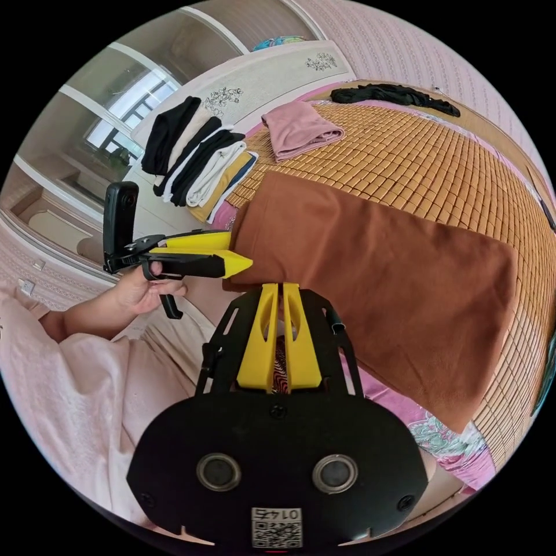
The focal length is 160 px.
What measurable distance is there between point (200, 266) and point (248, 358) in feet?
0.323

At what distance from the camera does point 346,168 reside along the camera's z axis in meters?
0.304

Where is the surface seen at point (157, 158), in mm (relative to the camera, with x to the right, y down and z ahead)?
(-337, -345, 290)

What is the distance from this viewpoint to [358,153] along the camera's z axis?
0.306m

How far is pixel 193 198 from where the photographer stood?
0.428 meters

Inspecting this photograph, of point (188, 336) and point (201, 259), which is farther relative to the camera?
point (188, 336)

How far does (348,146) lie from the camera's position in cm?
32.7

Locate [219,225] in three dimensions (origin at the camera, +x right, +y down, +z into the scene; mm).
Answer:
(-190, -185, 476)

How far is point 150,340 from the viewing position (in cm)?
21.6

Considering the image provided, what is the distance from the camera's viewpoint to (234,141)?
1.229 ft

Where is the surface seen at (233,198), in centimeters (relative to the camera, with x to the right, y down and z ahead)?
(-14.7, -27.0, 46.8)

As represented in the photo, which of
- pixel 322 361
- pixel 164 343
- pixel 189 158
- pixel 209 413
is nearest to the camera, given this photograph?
pixel 209 413

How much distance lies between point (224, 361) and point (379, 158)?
0.472 meters

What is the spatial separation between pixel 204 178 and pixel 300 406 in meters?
0.561

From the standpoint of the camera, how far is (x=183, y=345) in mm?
216

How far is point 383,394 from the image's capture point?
17.1 centimetres

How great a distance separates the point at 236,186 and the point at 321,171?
0.301 metres

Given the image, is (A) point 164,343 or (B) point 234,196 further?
(B) point 234,196

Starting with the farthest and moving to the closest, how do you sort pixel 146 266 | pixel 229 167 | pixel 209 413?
1. pixel 229 167
2. pixel 146 266
3. pixel 209 413

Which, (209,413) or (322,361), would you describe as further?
(322,361)

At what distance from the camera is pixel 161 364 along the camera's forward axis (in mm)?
188

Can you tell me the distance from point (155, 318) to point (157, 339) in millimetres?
53
